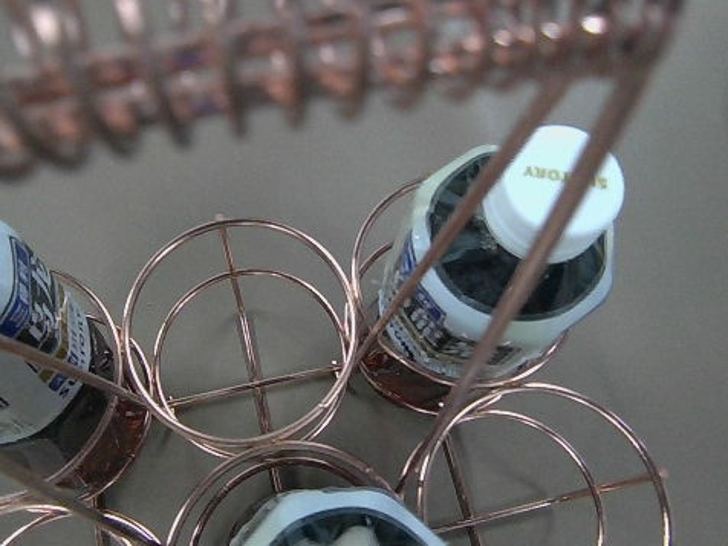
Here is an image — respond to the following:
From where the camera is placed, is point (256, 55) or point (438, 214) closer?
point (256, 55)

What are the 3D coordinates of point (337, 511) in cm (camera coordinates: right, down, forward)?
(-0.7, 6.5, 19.4)

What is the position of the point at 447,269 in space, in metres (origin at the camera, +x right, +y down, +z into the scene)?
(0.024, -0.001, 0.205)

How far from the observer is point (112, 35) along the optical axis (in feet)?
1.43

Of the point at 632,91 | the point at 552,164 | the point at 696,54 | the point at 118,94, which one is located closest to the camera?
the point at 118,94

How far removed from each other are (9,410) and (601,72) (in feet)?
0.66

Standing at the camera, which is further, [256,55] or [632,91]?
[632,91]

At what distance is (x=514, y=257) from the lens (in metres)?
0.20

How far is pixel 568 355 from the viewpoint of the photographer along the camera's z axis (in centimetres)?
38.4

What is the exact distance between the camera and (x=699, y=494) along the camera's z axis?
1.194 ft

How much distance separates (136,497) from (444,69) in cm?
31.1

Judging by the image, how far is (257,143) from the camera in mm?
416

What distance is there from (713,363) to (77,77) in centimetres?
39.3

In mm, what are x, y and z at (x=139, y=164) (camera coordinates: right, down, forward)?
(-130, -63, 404)

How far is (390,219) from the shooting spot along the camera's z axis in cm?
40.4

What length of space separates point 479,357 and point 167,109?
156 millimetres

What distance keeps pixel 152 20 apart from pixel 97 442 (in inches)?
10.65

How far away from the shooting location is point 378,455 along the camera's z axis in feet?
1.17

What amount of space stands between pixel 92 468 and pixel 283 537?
0.519 ft

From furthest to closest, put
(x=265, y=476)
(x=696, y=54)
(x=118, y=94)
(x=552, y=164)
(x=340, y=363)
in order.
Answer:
(x=696, y=54) > (x=340, y=363) > (x=265, y=476) > (x=552, y=164) > (x=118, y=94)

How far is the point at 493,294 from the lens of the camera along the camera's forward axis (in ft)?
0.67

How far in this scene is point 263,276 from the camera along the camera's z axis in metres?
0.39

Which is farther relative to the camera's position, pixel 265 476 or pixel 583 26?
pixel 265 476
